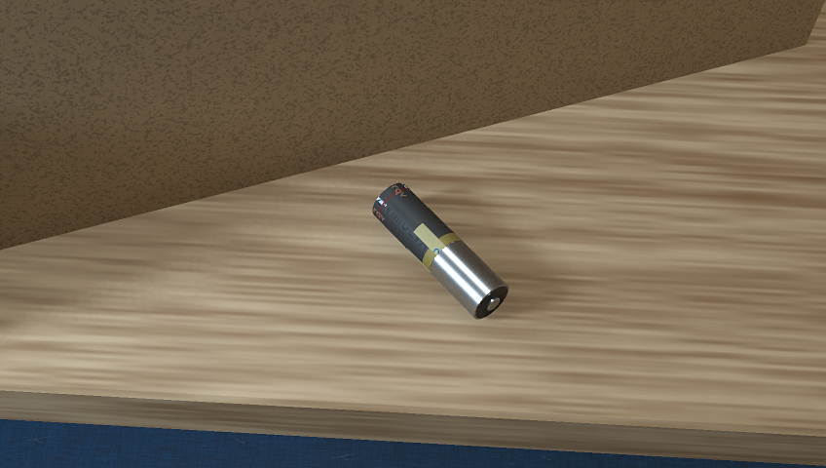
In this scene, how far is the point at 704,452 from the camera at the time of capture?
1.276ft

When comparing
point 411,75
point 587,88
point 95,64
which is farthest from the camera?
point 587,88

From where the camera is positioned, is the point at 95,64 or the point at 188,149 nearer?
the point at 95,64

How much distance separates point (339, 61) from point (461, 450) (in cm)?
81.4

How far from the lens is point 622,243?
42.0cm

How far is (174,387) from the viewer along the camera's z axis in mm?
379

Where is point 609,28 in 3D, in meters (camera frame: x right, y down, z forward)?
(0.085, -0.088, 0.432)

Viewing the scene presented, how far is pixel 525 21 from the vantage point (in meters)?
0.412

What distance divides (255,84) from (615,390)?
181mm

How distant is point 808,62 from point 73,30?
338mm

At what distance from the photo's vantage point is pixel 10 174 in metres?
0.384

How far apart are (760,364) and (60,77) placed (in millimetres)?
281

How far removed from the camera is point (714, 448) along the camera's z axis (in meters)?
0.385

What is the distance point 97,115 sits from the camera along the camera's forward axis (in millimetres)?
375

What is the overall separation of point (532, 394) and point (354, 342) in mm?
71

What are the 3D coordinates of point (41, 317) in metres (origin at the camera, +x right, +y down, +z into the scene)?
(-0.147, 0.033, 0.397)

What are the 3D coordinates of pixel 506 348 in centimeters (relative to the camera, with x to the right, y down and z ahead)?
(3.6, 4.5, 39.0)

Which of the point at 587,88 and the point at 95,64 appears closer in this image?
the point at 95,64

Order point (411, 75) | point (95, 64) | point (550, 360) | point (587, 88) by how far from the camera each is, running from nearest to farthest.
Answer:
point (95, 64), point (550, 360), point (411, 75), point (587, 88)

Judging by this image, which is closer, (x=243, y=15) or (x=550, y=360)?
(x=243, y=15)

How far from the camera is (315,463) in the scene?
44.53 inches

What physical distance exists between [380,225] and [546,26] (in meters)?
0.108

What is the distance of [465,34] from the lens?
406 mm
